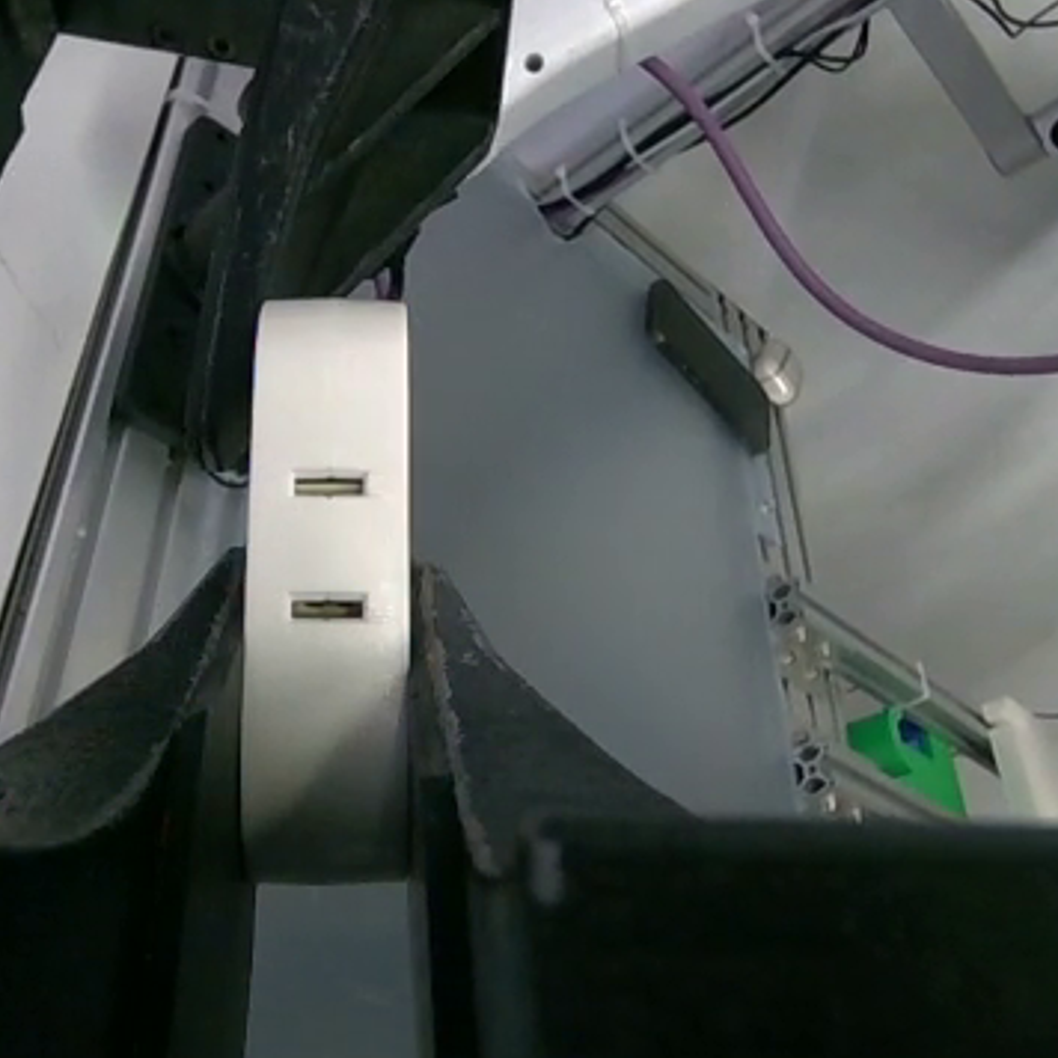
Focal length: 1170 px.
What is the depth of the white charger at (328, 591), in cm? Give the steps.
Actual size ≈ 1.6 cm
Opposite edges: (244, 590), (407, 592)
Size in pixels = √((407 − 244)² + (592 − 590)²) = 163 px
Distance = focal length × actual size / size in pixels = 1170 × 1.6 / 163 = 11.5 cm
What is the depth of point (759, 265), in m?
1.010
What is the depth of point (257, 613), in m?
0.112
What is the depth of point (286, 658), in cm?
10.9
